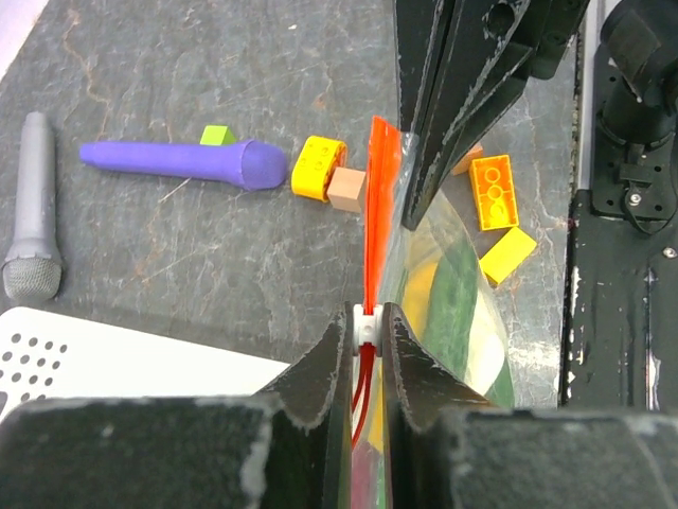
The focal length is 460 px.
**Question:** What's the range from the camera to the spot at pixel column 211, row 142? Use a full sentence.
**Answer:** The range from the camera to the spot at pixel column 211, row 142 is 48.2 centimeters.

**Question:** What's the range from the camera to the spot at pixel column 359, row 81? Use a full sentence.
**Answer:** The range from the camera to the spot at pixel column 359, row 81 is 50.6 centimeters.

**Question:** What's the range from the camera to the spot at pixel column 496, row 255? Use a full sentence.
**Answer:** The range from the camera to the spot at pixel column 496, row 255 is 38.8 centimeters.

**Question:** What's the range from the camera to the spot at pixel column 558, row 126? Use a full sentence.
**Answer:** The range from the camera to the spot at pixel column 558, row 126 is 43.5 centimeters.

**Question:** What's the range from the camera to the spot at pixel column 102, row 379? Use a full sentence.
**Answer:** The range from the camera to the spot at pixel column 102, row 379 is 43.3 centimeters.

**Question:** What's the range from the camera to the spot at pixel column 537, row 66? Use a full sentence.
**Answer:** The range from the camera to the spot at pixel column 537, row 66 is 17.6 centimeters.

